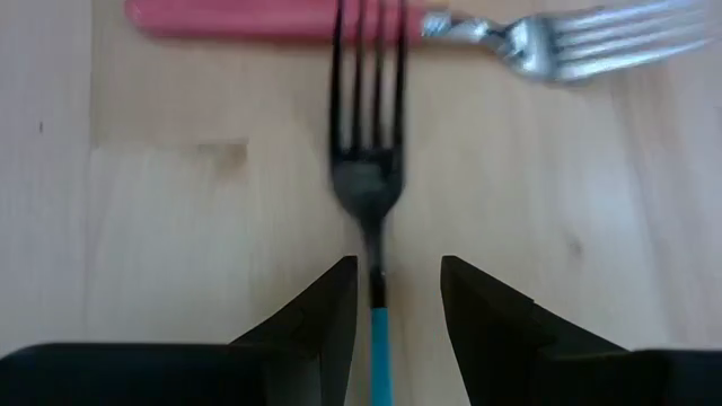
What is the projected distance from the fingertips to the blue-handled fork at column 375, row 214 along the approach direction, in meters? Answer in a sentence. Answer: The along-axis distance from the fingertips to the blue-handled fork at column 375, row 214 works out to 0.014 m.
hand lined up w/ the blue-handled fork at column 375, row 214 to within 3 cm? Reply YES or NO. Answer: YES
